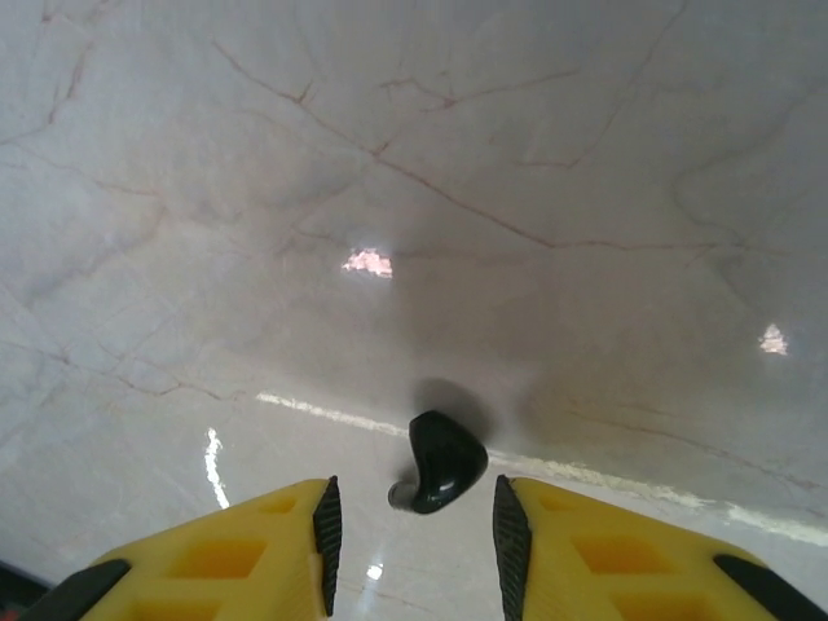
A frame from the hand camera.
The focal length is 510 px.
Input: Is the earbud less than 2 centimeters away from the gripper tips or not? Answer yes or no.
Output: Yes.
